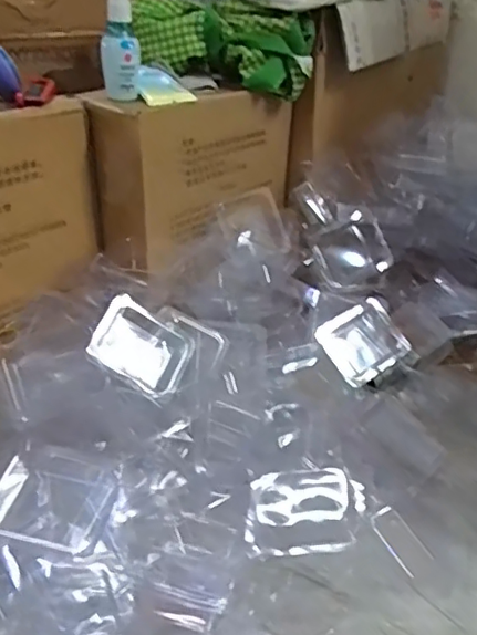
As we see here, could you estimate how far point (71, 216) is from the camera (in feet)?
2.281

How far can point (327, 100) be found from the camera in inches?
32.98

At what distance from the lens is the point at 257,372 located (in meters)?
0.645

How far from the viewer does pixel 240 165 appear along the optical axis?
813 mm

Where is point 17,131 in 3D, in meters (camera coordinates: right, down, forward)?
(-0.216, -0.181, 0.629)

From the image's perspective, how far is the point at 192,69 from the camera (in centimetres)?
81.4

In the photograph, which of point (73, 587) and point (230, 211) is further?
point (230, 211)

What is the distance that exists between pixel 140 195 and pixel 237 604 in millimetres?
437

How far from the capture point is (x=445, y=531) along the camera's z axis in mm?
519

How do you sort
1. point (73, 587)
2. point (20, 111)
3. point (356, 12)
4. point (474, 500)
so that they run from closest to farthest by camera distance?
1. point (73, 587)
2. point (474, 500)
3. point (20, 111)
4. point (356, 12)

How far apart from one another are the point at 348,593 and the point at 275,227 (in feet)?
1.515

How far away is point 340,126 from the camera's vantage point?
863 mm

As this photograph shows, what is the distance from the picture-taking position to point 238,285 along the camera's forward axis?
713mm

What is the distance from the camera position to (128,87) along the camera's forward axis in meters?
0.699

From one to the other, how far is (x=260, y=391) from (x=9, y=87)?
0.417m

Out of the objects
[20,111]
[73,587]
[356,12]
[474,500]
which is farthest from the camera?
[356,12]

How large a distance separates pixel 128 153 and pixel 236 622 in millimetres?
469

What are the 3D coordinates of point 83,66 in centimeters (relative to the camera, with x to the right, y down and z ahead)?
(-21.6, -35.0, 90.5)

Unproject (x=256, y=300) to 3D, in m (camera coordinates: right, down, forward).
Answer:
(0.020, -0.019, 0.707)

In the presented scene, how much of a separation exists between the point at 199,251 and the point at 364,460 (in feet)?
0.994

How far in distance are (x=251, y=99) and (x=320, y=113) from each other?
0.111 m

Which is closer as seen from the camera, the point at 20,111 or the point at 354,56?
the point at 20,111

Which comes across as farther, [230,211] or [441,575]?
[230,211]
